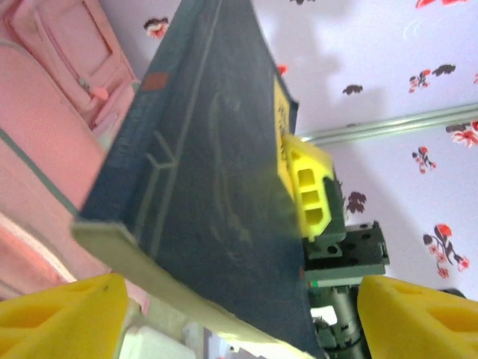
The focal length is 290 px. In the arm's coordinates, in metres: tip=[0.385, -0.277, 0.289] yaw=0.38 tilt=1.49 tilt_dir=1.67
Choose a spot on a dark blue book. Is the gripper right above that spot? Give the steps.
Dark blue book: at (202, 194)
Going straight down, the gripper lands at: (242, 271)
Error right in the image ≈ -0.038 m
Error up in the image ≈ 0.001 m
Image right, in the arm's axes = (cos(yaw), sin(yaw)) = (cos(0.38), sin(0.38)) = (0.929, 0.371)
Image up, in the arm's axes = (-sin(yaw), cos(yaw)) = (-0.371, 0.929)
Move = error right * image right + error up * image up = -0.038 * (0.929, 0.371) + 0.001 * (-0.371, 0.929) = (-0.036, -0.013) m
New position = tip + move = (0.385, -0.277) + (-0.036, -0.013) = (0.349, -0.290) m
Length of the move = sqrt((-0.036)^2 + (-0.013)^2) = 0.038 m
Lined up (within 0.02 m)? 0.038 >= 0.02, so no
